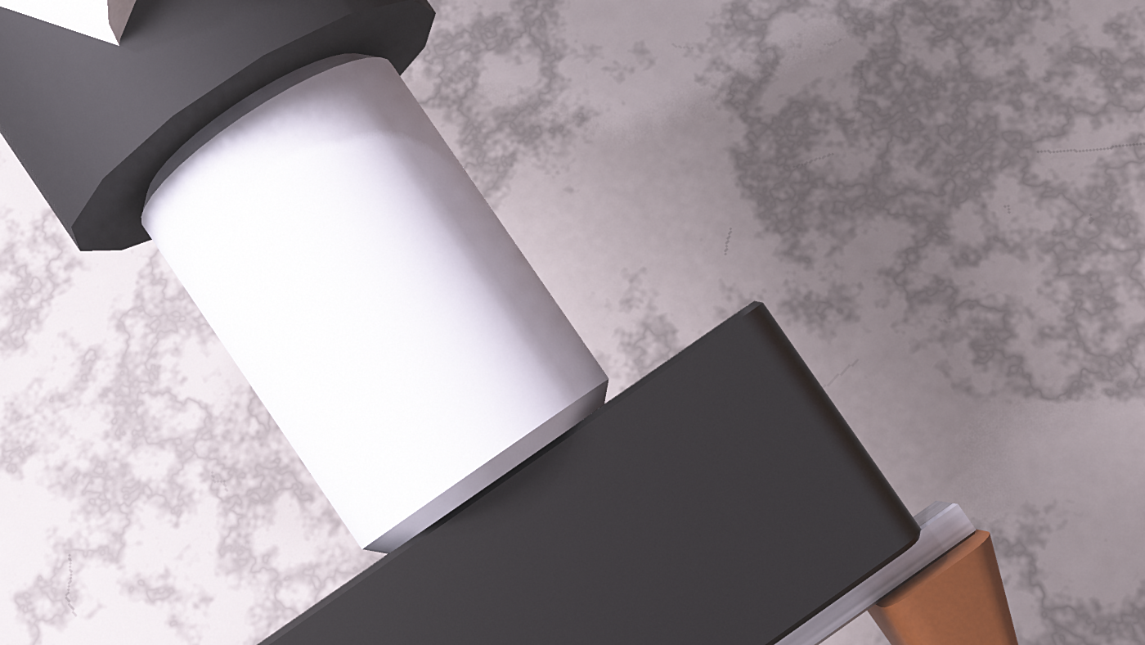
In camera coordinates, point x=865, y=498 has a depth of 25 centimetres.
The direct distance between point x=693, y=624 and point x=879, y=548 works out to 3 centimetres.
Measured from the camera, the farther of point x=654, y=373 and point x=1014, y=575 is point x=1014, y=575.
